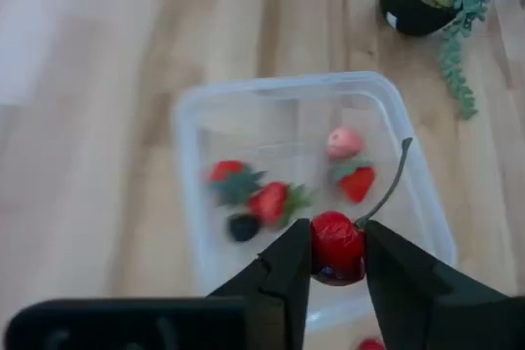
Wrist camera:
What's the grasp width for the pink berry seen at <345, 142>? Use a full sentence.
Width-wise, the pink berry seen at <345, 142> comes in at 0.034 m.
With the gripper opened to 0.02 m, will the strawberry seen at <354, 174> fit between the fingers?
no
